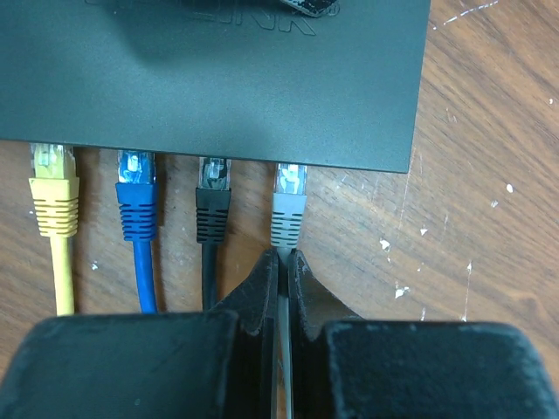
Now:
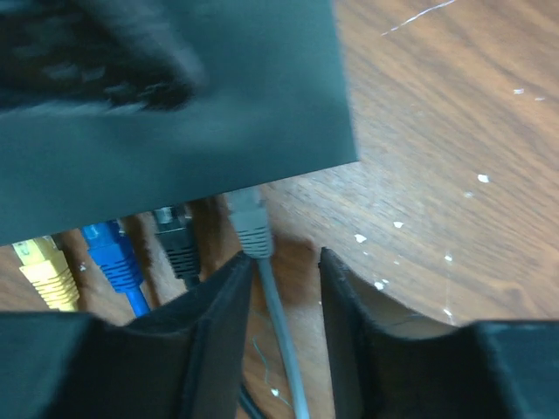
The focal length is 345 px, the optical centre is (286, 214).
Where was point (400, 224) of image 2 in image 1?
[425, 231]
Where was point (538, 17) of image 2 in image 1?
out of view
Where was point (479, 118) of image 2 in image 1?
[511, 126]
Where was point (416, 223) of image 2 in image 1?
[440, 231]
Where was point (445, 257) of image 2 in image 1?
[467, 265]
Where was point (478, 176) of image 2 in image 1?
[505, 186]
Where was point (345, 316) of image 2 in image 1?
on the gripper
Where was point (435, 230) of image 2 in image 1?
[459, 239]
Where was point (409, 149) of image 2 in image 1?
[439, 155]
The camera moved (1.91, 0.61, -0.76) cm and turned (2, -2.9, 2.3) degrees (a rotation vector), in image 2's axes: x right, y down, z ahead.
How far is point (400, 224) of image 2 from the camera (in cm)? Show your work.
Same point in image 1: (425, 231)
Lens distortion: small
Without the rotation = (425, 231) rotated by (-2, 2.9, -2.3) degrees = (447, 238)
Shift in x = 447 − 400 = 47 px
Pixels from centre = 447 − 286 = 161 px
Depth = (focal length × move right − pixels from centre × move ahead) ÷ shift = (345 × 1.91 − 161 × (-0.76)) ÷ 47 = (658.95 − (-122.36)) ÷ 47 = 781.31 ÷ 47 = 16.6 cm
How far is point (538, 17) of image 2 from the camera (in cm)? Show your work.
Same point in image 1: out of view, so can't triangulate
Depth ≈ 16.0 cm
